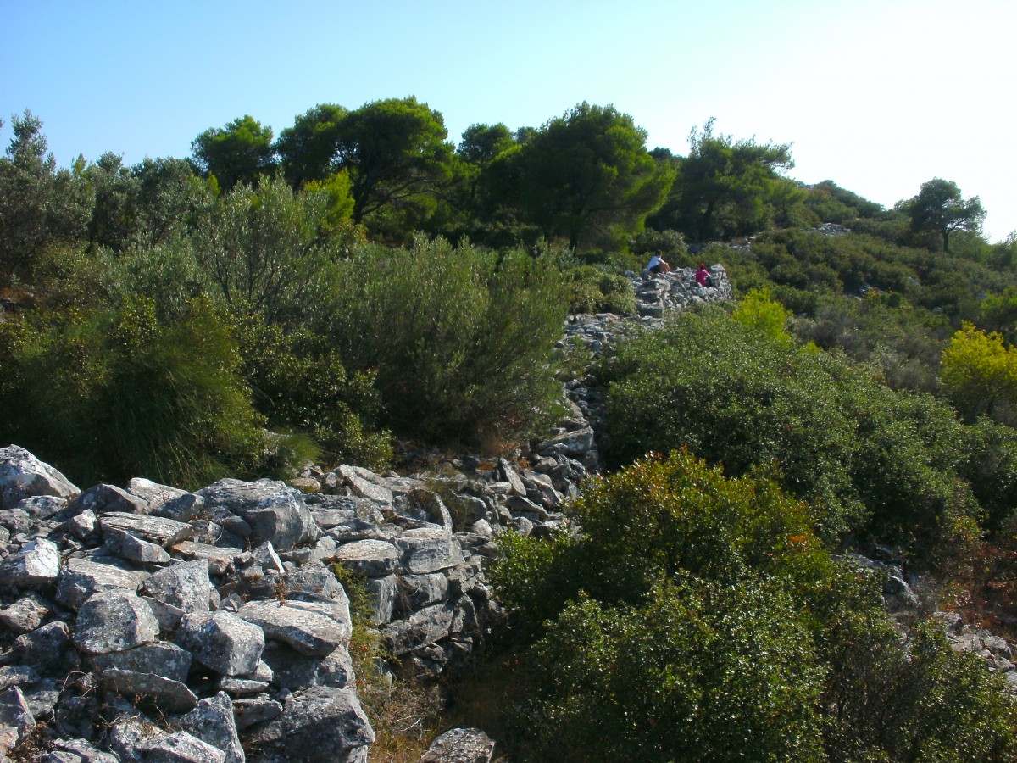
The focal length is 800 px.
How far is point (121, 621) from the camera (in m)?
3.613
